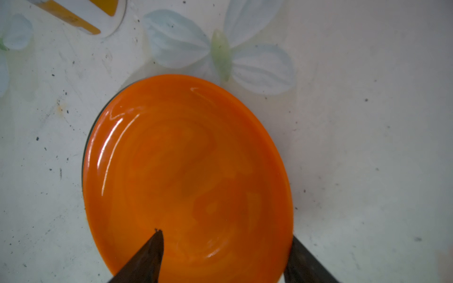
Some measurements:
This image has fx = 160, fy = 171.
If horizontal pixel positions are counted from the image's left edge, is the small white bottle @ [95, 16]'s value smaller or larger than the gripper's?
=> smaller
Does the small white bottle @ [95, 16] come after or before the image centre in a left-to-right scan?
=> before
